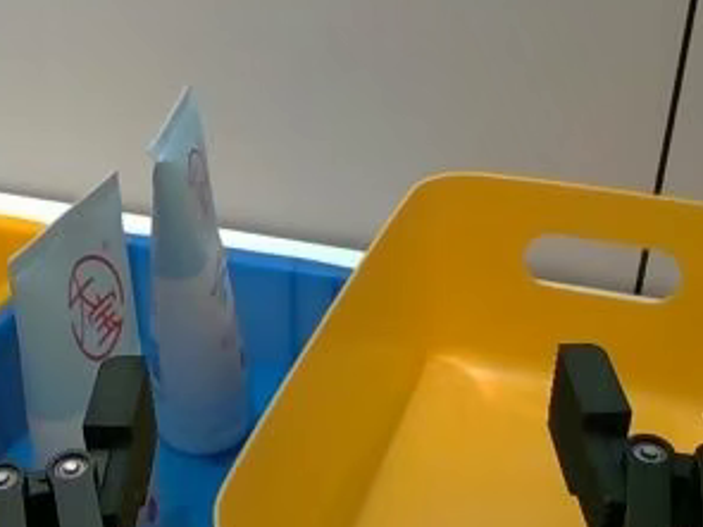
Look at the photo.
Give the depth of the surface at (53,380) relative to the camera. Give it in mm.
Somewhere near 314 millimeters.
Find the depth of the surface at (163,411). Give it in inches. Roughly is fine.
I'd estimate 18 inches.
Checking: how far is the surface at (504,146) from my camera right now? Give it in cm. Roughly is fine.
Roughly 62 centimeters from the viewpoint.
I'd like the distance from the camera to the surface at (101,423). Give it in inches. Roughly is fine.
6 inches or so.
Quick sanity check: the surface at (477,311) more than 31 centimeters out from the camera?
Yep
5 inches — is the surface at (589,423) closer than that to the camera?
Nope
